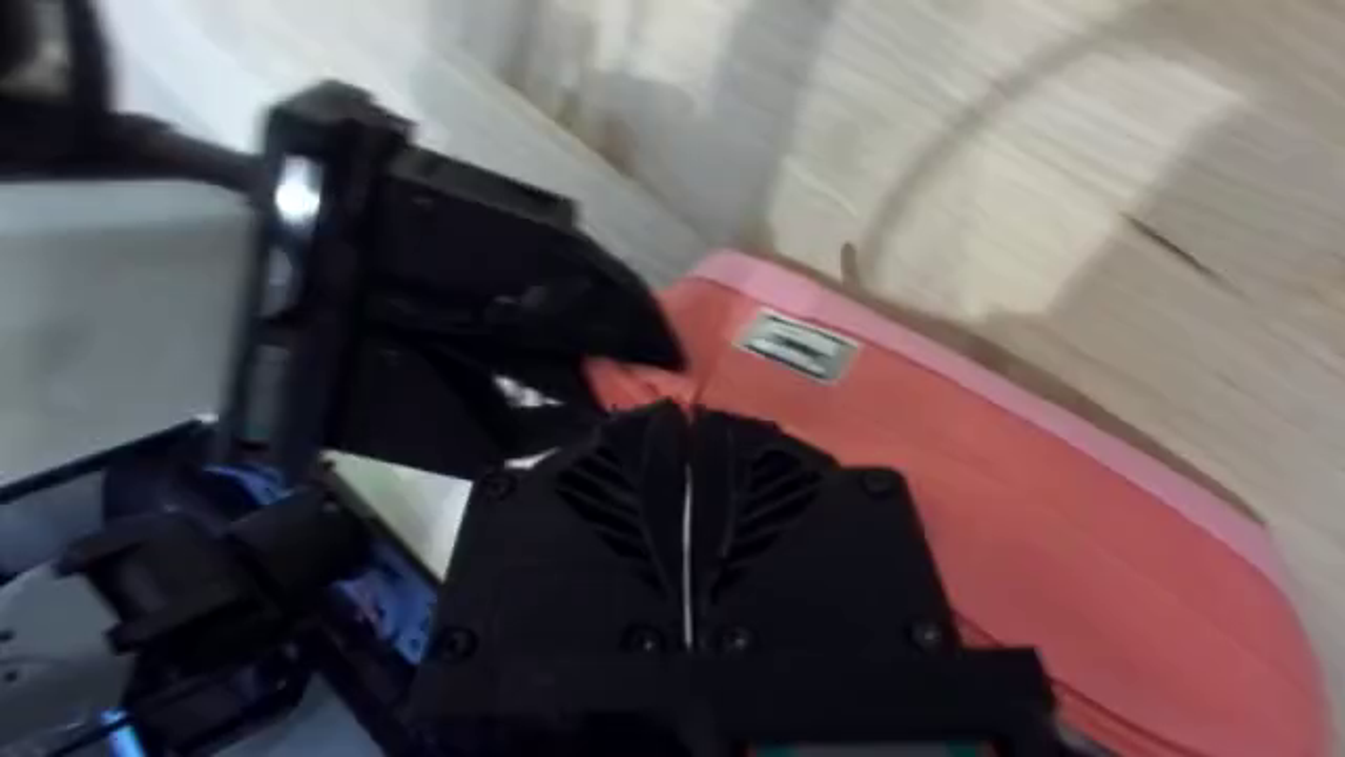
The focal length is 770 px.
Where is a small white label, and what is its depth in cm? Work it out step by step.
Position in the image: (787, 339)
Opposite edges: (748, 323), (847, 365)
Span in pixels = √((847 - 748)² + (365 - 323)²) = 108 px
Physical span ≈ 3.7 cm
Depth = focal length · physical span / span in pixels = 770 · 3.7 / 108 = 26.4 cm
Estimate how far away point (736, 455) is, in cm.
16.0
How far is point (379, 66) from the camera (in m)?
0.372
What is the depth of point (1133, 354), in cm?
24.4
